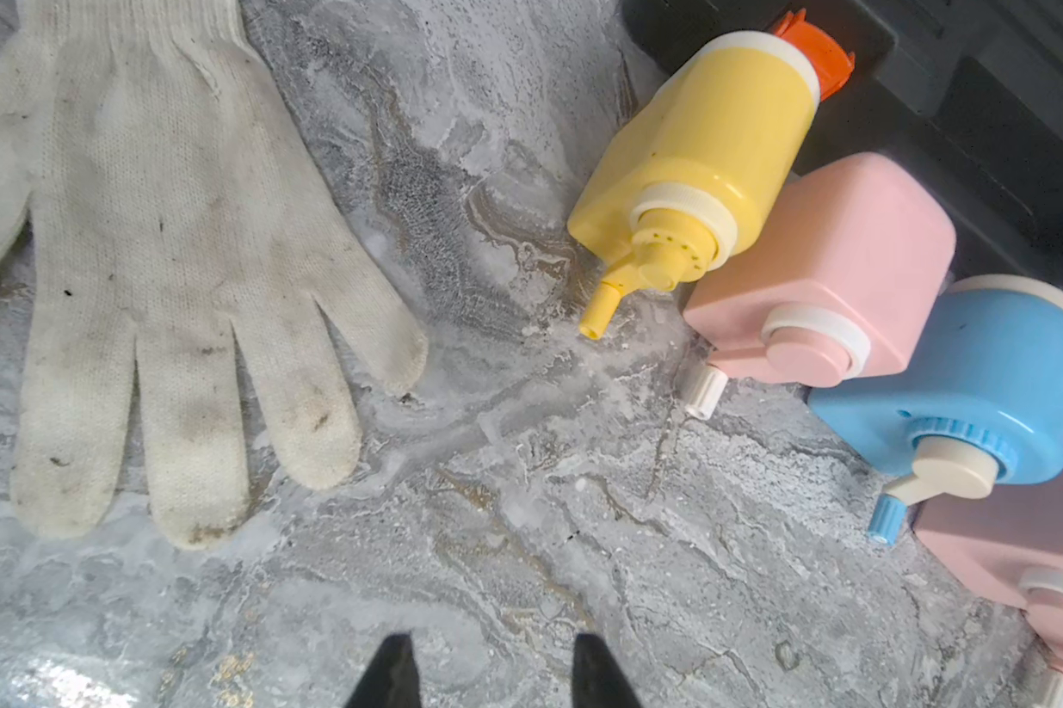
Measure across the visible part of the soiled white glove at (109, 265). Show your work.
Actual size ≈ 16.9 cm
Edges: (6, 43), (232, 527)
Size in the image = √((232 - 6)² + (527 - 43)²) = 534 px
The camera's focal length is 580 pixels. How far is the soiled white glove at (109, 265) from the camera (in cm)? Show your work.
Depth = focal length · actual size / size in the image = 580 · 16.9 / 534 = 18.4 cm
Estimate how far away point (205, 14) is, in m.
0.208
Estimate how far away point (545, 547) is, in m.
0.233
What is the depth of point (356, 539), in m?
0.211
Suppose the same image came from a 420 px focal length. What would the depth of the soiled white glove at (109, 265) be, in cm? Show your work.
Depth = focal length · actual size / size in the image = 420 · 16.9 / 534 = 13.3 cm
